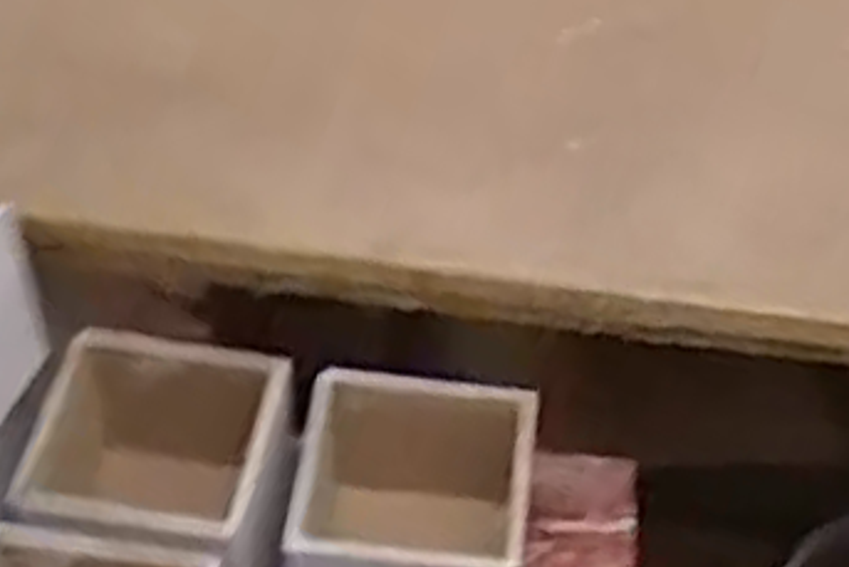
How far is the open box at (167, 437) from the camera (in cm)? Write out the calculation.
Opposite edges: (37, 419), (282, 459)
Real size ≈ 13.2 cm
Size in the image = sqrt((282 - 37)^2 + (459 - 419)^2) = 248 px
Focal length ≈ 1490 px
Depth = focal length * real size / size in the image = 1490 * 13.2 / 248 = 79.3 cm
